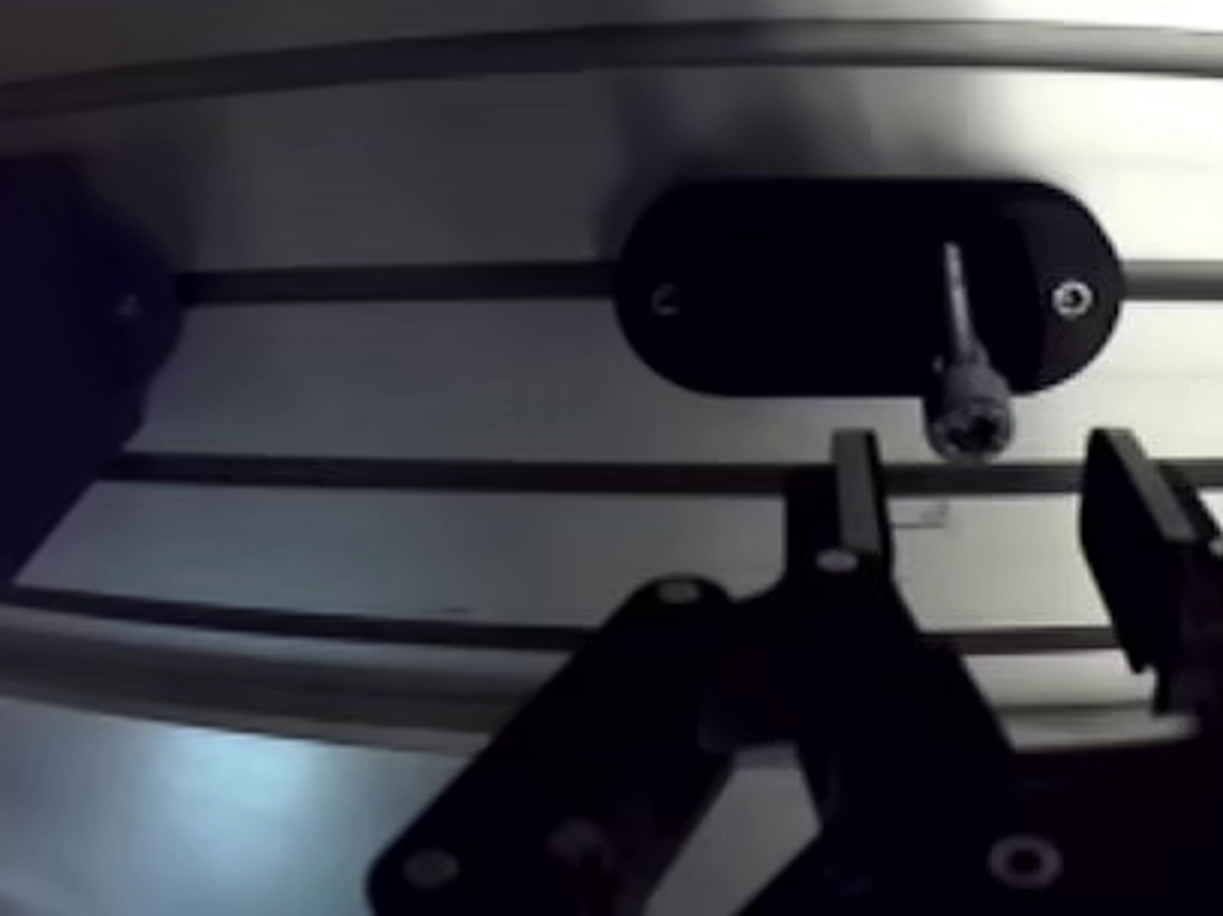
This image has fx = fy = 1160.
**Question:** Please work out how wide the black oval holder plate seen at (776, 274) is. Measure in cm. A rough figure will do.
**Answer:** Looks like 4 cm.

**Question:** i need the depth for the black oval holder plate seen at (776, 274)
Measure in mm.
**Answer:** Maybe 229 mm.

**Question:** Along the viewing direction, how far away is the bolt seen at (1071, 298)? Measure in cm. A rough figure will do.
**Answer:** About 23 cm from the camera.

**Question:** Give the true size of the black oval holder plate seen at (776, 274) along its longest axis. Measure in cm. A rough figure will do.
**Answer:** I'd put the black oval holder plate seen at (776, 274) at 10 cm.

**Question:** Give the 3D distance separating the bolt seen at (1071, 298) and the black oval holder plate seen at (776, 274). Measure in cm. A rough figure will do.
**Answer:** Just about 6 cm.

